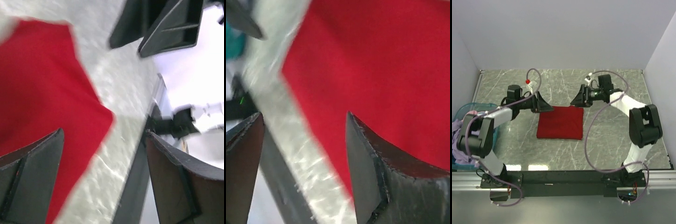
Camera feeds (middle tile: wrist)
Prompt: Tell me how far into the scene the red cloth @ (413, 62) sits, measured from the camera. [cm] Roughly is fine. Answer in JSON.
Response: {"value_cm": 22}

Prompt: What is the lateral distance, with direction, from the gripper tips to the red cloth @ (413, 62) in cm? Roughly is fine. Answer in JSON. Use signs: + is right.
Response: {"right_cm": 9}

